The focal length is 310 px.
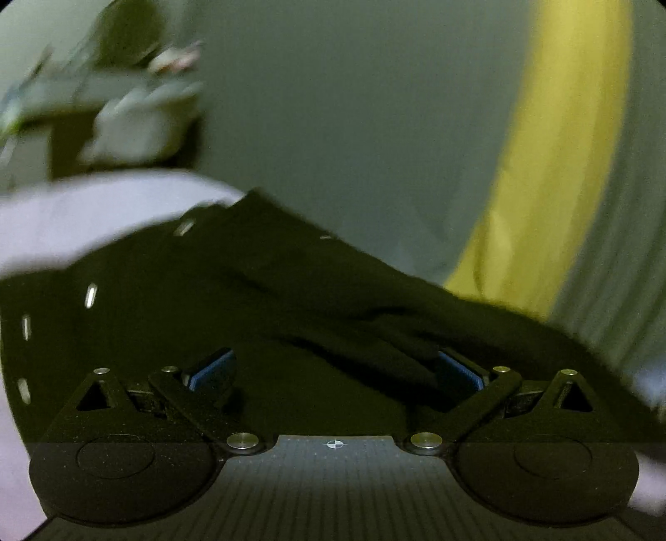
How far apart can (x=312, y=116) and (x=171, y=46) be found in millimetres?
1218

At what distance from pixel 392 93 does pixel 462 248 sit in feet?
1.789

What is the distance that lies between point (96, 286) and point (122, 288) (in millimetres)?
25

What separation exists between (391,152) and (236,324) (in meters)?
0.874

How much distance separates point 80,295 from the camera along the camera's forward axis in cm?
18.6

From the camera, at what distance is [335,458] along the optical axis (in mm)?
56

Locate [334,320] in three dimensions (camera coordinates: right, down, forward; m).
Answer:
(0.002, 0.037, 0.242)

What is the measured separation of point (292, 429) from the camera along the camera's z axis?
0.540ft

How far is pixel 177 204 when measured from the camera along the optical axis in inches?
17.36

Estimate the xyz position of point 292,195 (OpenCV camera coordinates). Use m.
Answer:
(-0.157, -0.305, 1.190)

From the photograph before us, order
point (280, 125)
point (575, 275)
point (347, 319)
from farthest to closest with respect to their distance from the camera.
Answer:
point (280, 125), point (575, 275), point (347, 319)

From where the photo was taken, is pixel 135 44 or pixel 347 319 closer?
pixel 347 319

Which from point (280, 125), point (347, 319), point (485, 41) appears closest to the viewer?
point (347, 319)

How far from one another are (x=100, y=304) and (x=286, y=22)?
4.212ft

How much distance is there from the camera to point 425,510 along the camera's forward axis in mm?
40

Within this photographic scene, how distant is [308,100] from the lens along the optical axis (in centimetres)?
102.5

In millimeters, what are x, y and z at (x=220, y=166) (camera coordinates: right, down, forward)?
(-527, -502, 1334)

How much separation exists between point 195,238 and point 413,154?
0.801 meters

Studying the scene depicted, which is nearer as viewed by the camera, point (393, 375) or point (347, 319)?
point (393, 375)

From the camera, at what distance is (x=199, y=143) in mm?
1363

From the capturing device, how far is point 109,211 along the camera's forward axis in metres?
0.342

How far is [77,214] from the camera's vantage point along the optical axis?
31.2 cm
